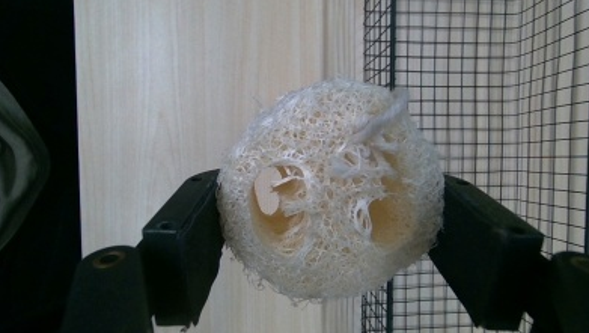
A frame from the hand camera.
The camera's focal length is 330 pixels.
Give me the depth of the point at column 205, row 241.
79 millimeters
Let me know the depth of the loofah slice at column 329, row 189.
79 millimeters
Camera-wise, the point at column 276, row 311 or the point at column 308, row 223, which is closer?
the point at column 308, row 223
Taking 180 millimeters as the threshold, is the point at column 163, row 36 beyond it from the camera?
yep
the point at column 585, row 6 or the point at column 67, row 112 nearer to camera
the point at column 585, row 6
